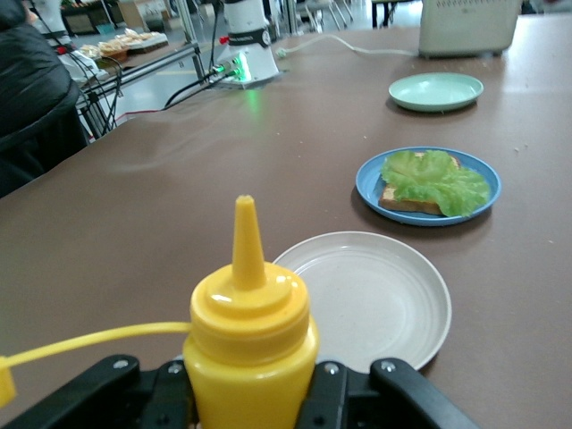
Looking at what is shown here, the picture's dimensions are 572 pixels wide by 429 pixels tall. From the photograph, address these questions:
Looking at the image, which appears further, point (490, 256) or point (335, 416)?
point (490, 256)

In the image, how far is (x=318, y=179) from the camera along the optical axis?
0.593 m

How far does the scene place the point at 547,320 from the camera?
13.08 inches

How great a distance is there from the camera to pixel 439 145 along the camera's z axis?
630mm

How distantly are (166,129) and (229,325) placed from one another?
2.862 feet

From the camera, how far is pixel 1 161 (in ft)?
2.582

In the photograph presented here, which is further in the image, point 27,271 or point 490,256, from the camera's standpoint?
point 27,271

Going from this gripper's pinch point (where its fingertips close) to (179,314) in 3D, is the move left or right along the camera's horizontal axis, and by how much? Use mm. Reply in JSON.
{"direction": "left", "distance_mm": 116}

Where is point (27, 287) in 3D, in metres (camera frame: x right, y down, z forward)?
(-0.360, 0.098, 0.472)

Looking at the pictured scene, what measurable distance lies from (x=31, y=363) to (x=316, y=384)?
1.327 ft

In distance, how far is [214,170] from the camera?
670mm

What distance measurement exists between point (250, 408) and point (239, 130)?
761 millimetres

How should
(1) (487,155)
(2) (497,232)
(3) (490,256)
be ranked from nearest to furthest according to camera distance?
(3) (490,256)
(2) (497,232)
(1) (487,155)

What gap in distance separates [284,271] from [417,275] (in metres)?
0.302

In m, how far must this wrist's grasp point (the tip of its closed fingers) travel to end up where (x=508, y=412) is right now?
0.239

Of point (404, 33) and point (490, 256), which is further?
point (404, 33)

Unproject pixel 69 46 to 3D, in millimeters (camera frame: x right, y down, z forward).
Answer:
(-948, -732, 1482)

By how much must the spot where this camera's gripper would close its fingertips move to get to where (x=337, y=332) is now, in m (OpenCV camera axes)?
(0.060, 0.058, 0.184)

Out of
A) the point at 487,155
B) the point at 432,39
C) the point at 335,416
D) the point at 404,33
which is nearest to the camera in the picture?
the point at 335,416

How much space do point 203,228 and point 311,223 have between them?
165 millimetres

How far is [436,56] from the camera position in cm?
106.3

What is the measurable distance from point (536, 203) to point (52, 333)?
2.099ft

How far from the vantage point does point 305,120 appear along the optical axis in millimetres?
805

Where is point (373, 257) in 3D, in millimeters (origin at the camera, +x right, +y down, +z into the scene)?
(101, 50, 414)

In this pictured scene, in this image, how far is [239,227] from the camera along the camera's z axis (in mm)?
103

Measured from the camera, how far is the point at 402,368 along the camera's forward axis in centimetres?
11.3

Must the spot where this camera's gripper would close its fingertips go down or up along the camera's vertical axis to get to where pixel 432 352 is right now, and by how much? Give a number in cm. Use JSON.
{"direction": "down", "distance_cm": 5.8}
